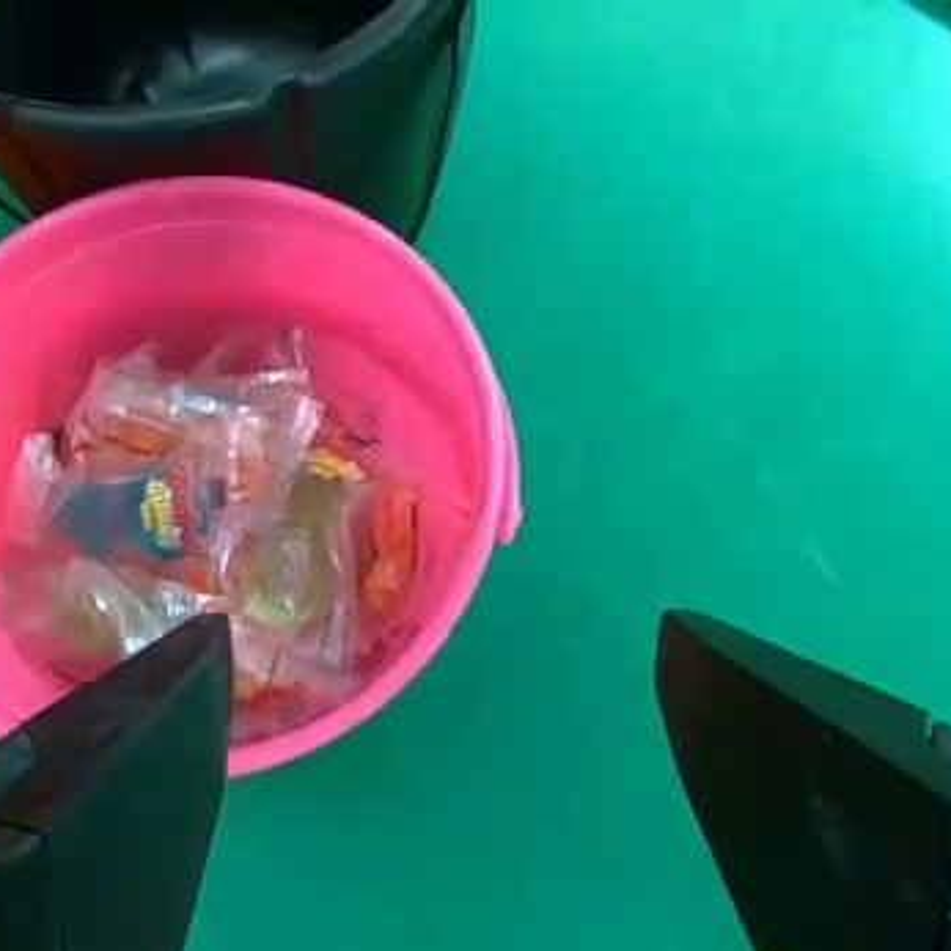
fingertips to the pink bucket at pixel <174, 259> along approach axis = 149 millimetres
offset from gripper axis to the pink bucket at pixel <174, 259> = Left 64 millimetres, up 32 millimetres
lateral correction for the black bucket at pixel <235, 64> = Left
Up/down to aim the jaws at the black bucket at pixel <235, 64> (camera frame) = Up
